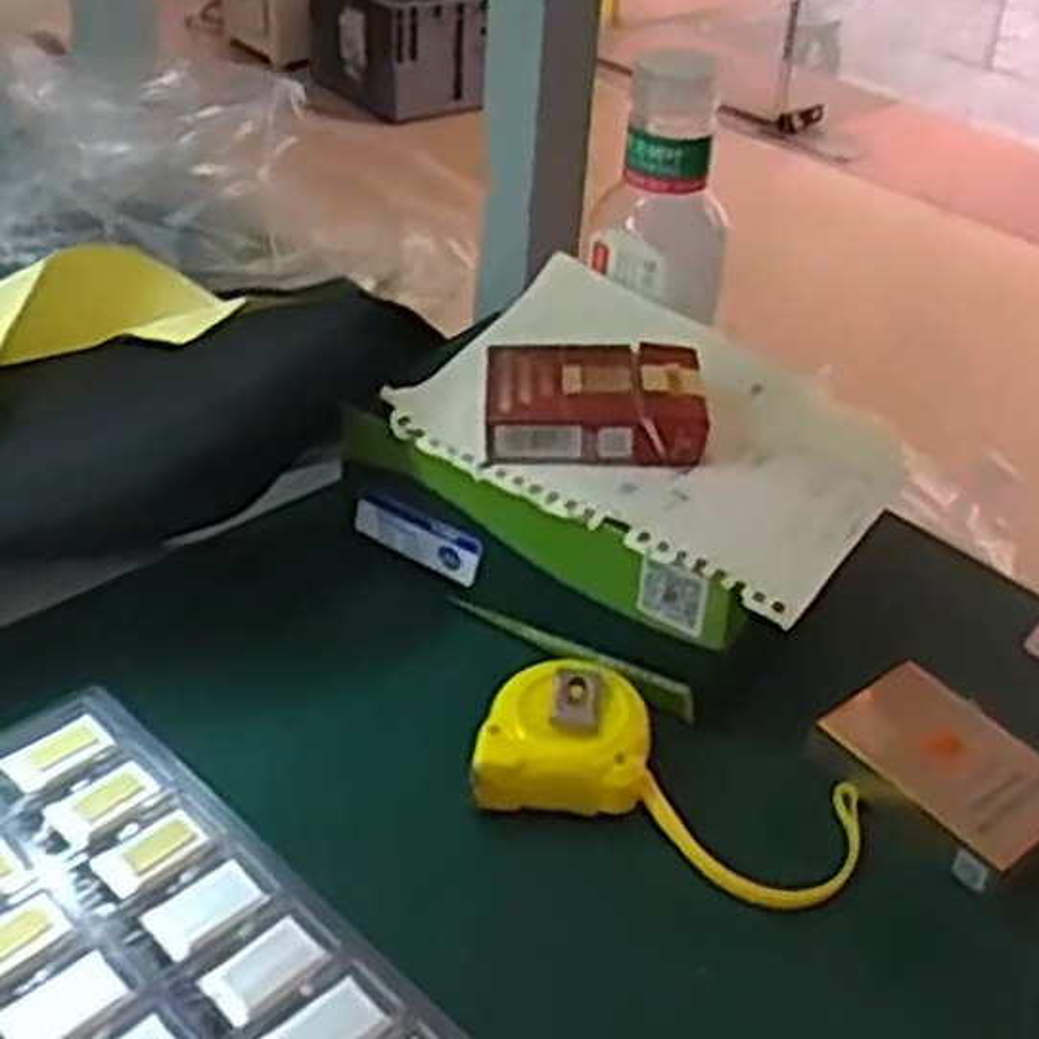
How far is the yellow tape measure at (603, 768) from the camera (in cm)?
50.5
